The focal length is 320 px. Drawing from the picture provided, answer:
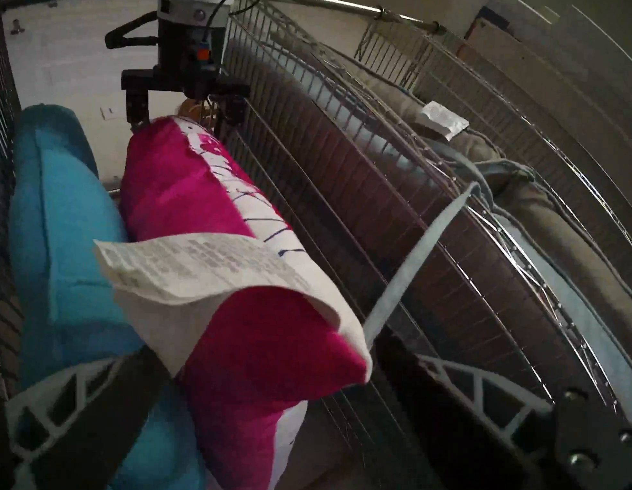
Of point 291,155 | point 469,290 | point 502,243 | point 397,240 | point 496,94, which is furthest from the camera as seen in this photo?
point 496,94

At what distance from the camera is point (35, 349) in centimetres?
12.9

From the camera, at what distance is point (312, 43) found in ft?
1.230

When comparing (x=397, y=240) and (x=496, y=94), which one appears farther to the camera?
(x=496, y=94)

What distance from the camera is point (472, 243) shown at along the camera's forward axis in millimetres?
289

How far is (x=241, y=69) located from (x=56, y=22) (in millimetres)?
1445

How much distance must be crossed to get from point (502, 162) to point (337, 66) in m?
0.216

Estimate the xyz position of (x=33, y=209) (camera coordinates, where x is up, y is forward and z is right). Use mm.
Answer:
(30, 200, -216)

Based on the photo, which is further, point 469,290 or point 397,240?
point 397,240

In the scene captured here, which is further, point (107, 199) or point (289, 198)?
point (289, 198)

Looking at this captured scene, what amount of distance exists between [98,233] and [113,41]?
227 millimetres

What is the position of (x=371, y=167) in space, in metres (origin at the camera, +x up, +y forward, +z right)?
(0.088, 0.360, 0.063)

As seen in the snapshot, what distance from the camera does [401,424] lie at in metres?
0.456

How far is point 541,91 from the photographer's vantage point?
68.1 centimetres

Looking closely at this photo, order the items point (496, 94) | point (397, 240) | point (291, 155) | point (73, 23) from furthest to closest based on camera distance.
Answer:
point (73, 23)
point (496, 94)
point (291, 155)
point (397, 240)

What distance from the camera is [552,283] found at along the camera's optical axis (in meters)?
0.291

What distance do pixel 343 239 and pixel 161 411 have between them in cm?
33.1

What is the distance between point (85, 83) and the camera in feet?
3.138

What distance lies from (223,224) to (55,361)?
13.6 centimetres

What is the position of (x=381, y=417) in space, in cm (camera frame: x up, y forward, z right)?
(-28.7, 50.2, 11.4)

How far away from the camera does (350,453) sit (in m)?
0.616

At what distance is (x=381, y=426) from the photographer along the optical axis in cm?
50.7

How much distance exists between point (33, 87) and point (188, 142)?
1091 mm
